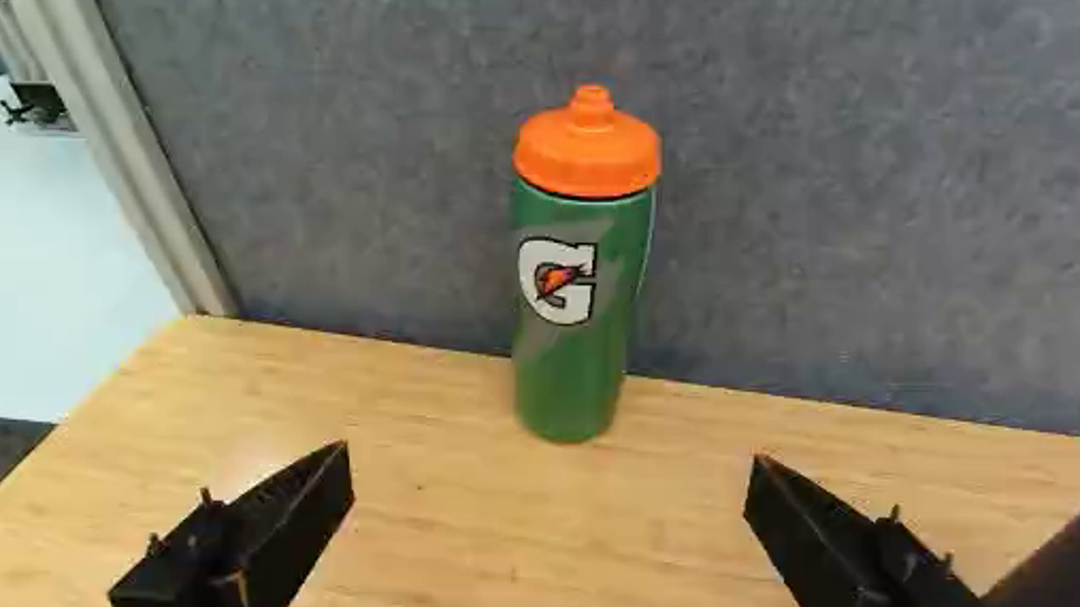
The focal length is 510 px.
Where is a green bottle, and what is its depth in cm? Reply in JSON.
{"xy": [586, 158], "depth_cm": 22.3}
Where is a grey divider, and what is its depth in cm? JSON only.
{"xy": [908, 41], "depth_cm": 25.7}
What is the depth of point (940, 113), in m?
0.276
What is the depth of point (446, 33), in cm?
28.8
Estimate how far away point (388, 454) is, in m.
0.345
